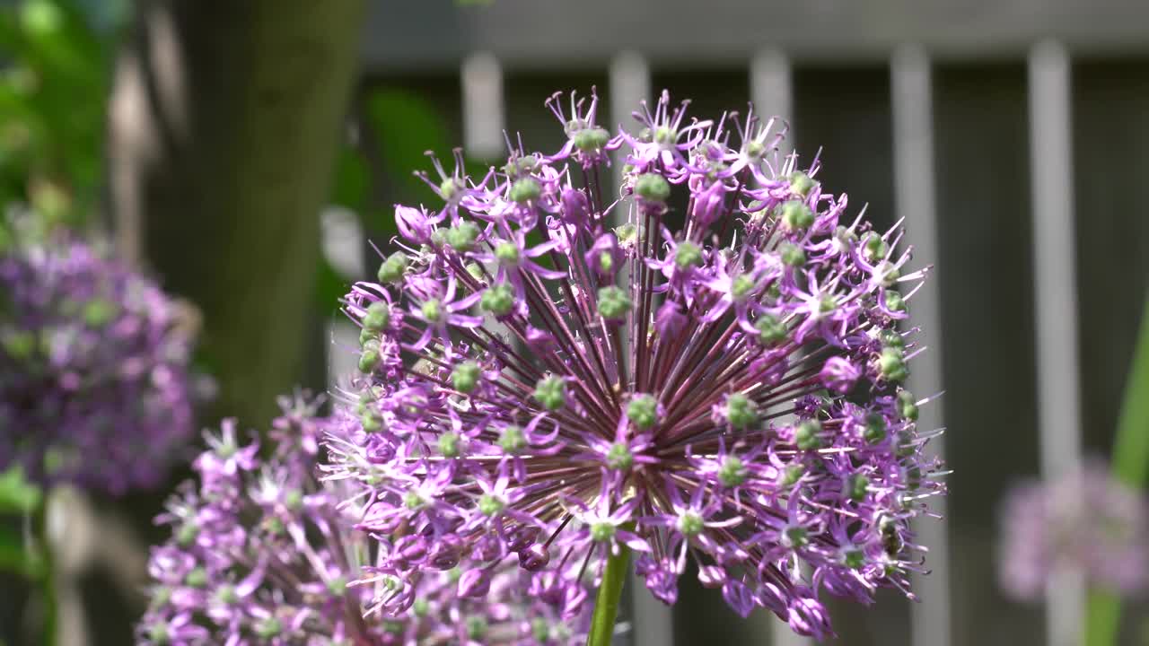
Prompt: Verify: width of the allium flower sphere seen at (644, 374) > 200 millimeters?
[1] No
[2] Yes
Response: [1] No

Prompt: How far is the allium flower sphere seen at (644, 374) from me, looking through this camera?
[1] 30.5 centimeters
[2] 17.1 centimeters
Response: [1] 30.5 centimeters

